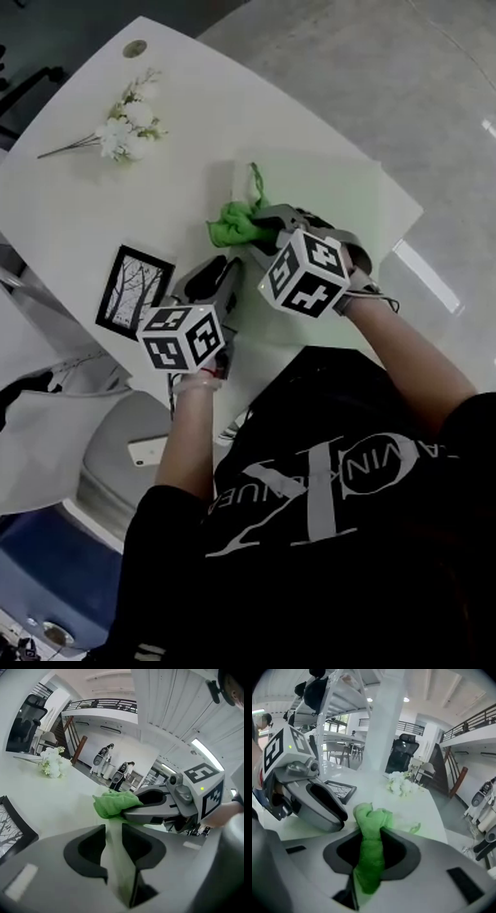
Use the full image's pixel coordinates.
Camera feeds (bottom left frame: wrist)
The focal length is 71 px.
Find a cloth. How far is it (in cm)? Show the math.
Pixel: (111, 804)
Opposite edges: (94, 810), (135, 795)
Apparent size = sqrt((135 - 94)**2 + (810 - 795)**2) = 44 px
Physical size ~ 8.3 cm
Distance = focal length * physical size / apparent size = 71 * 8.3 / 44 = 13.4 cm
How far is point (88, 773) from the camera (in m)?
2.735
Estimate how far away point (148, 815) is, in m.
0.109
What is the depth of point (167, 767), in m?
3.239
